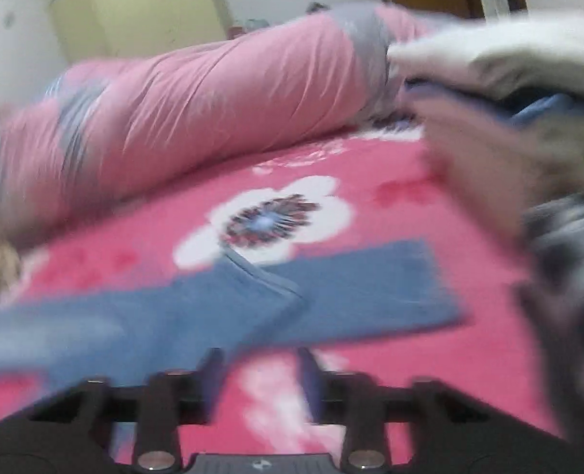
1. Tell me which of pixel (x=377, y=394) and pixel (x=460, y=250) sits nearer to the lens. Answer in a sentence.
Out of pixel (x=377, y=394) and pixel (x=460, y=250), closest to the camera is pixel (x=377, y=394).
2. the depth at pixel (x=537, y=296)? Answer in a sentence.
Pixel (x=537, y=296) appears at a camera distance of 8.3 inches.
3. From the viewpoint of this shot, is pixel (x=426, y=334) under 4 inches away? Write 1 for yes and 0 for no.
0
